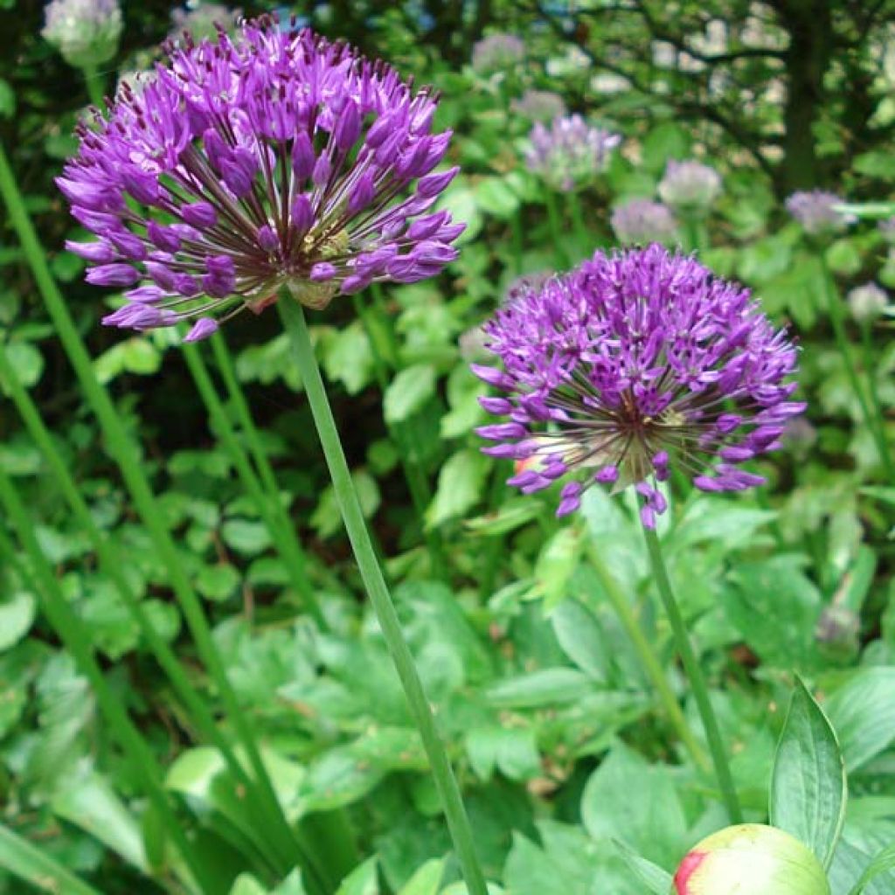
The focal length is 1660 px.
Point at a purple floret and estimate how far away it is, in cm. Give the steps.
Location: (260, 181)
Endpoints: (74, 210), (447, 149)
Size in pixels = √((447 − 74)² + (210 − 149)²) = 378 px
Actual size ≈ 9.0 cm
Depth = focal length × actual size ÷ size in pixels = 1660 × 9.0 ÷ 378 = 39.5 cm
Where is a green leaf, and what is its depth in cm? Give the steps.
Location: (809, 779)
Endpoints: (800, 680), (825, 868)
Size in pixels = √((825 − 800)² + (868 − 680)²) = 190 px
Actual size ≈ 4.2 cm
Depth = focal length × actual size ÷ size in pixels = 1660 × 4.2 ÷ 190 = 36.7 cm
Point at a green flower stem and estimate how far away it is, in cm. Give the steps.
Location: (694, 678)
Endpoints: (648, 528), (739, 821)
Size in pixels = √((739 − 648)² + (821 − 528)²) = 307 px
Actual size ≈ 8.3 cm
Depth = focal length × actual size ÷ size in pixels = 1660 × 8.3 ÷ 307 = 44.9 cm
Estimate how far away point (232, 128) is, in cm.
39.2
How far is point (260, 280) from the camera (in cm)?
39.6
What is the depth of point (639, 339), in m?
0.43
